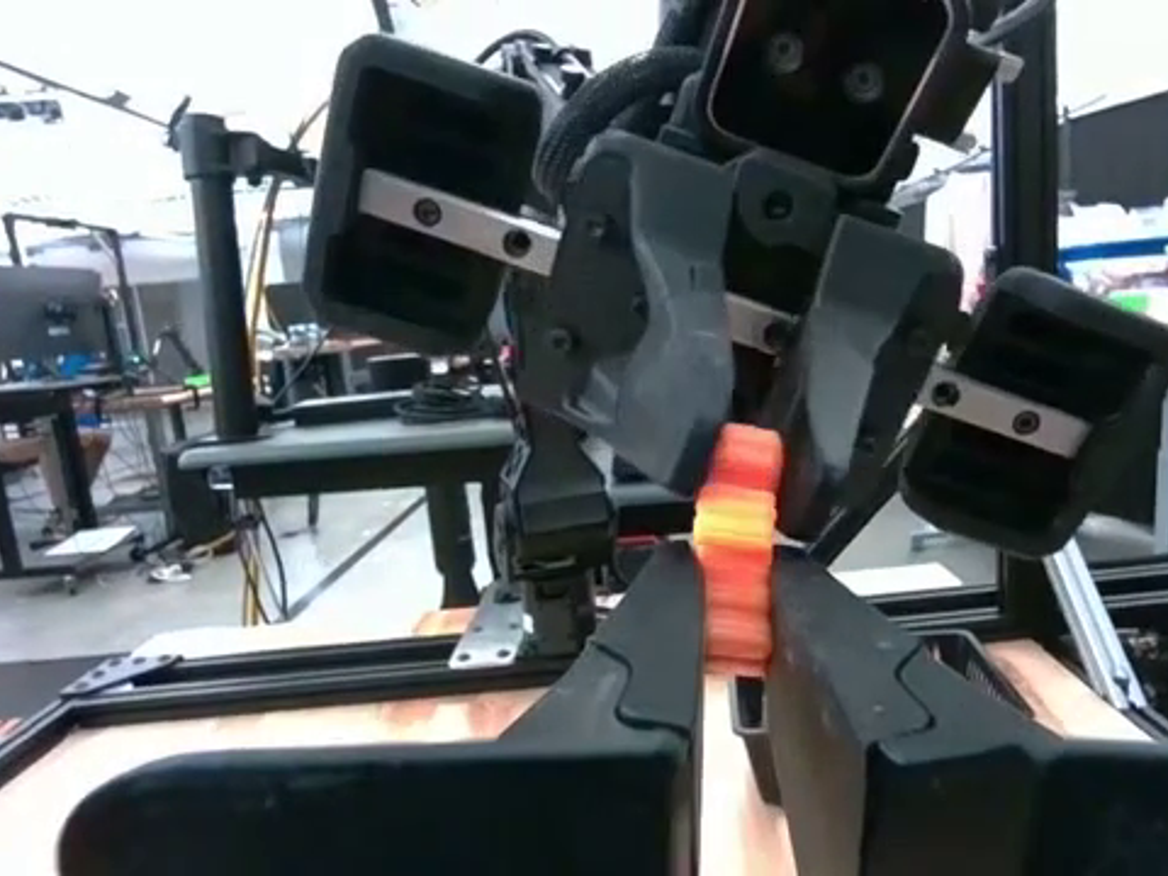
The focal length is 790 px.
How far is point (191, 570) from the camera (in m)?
3.800
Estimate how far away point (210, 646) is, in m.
0.680
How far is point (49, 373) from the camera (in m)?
3.770
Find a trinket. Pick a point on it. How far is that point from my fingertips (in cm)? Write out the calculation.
Where the fingertips would meet: pixel (734, 583), depth ≈ 11.0 cm
Trinket: pixel (733, 526), depth ≈ 10.1 cm
Ahead = object depth − fingertip depth = 10.1 − 11.0 = -0.9 cm
Right of the fingertips ≈ -0.1 cm
Down from the fingertips ≈ -0.9 cm
Total distance = √(ahead² + right² + down²) = √((-0.9)² + (-0.1)² + (-0.9)²) = 1.3 cm
